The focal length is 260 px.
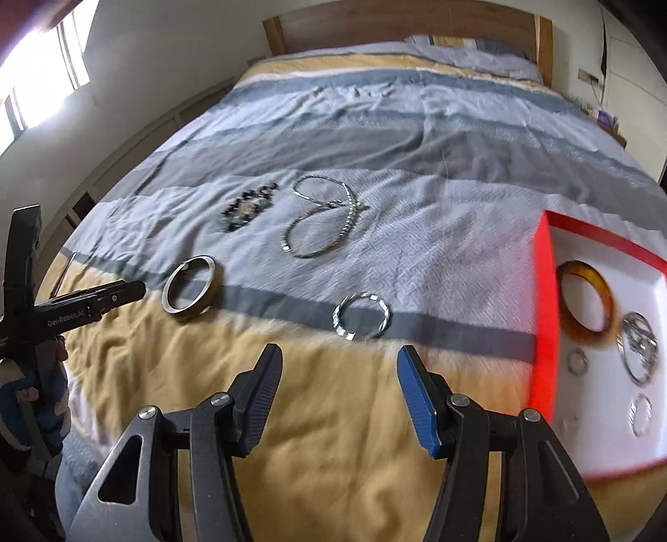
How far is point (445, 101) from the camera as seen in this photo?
1.479 feet

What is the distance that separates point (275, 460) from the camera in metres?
0.13

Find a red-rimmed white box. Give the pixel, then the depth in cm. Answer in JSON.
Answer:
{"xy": [544, 299], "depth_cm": 14.3}

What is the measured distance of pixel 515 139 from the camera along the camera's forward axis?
30.5 cm

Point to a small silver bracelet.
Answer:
(361, 320)

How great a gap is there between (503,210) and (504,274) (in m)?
0.08

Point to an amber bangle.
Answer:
(586, 301)

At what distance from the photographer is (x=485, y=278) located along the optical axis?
0.18 m

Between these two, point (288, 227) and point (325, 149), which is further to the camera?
point (325, 149)

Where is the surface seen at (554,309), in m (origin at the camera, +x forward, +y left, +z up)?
(0.123, -0.139, -0.016)

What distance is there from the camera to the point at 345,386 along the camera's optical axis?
156 millimetres

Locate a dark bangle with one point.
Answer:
[173, 305]

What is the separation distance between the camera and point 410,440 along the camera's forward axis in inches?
4.96

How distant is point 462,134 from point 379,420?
0.41 m

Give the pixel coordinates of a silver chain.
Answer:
(324, 223)

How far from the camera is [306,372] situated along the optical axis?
6.48 inches

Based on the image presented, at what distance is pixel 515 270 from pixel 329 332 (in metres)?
0.16

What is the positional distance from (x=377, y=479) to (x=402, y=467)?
0.02 m

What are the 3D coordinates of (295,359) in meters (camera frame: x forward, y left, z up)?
(0.171, 0.030, -0.052)

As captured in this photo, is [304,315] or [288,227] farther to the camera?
[288,227]

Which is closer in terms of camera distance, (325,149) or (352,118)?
(325,149)

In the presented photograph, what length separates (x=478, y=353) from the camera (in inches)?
5.94

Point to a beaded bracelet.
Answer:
(246, 209)
